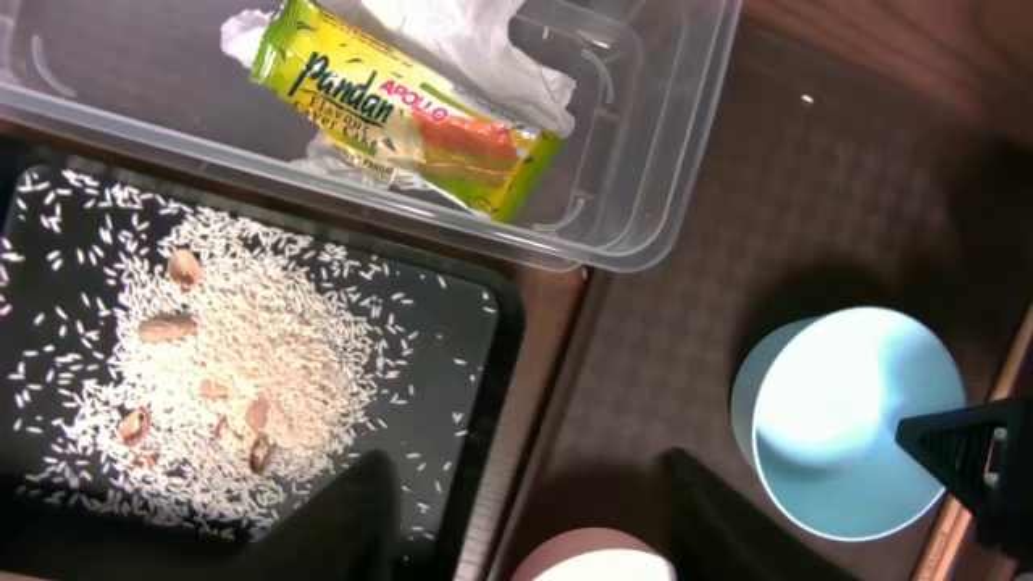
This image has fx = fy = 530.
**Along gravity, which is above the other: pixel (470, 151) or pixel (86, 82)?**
It's pixel (470, 151).

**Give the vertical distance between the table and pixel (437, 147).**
It's 1.2 in up.

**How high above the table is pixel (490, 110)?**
It's 1.2 in up.

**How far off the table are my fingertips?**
The drop is 7.7 in.

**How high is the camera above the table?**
It's 11.4 in up.

